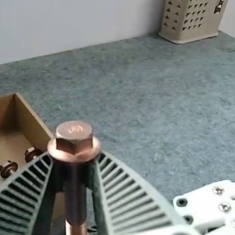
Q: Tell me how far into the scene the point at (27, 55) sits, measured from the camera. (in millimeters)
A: In camera coordinates, the point at (27, 55) has a depth of 516 millimeters.
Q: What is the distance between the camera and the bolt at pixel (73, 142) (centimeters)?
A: The camera is separated from the bolt at pixel (73, 142) by 11.1 centimeters.
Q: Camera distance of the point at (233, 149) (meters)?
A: The point at (233, 149) appears at a camera distance of 0.399 meters.
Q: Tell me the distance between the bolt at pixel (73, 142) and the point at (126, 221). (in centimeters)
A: Measured in 3D, the distance from the bolt at pixel (73, 142) to the point at (126, 221) is 3.7 centimeters.
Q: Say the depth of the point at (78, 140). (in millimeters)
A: The distance between the lens and the point at (78, 140) is 111 millimeters.
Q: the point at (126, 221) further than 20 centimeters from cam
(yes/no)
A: no
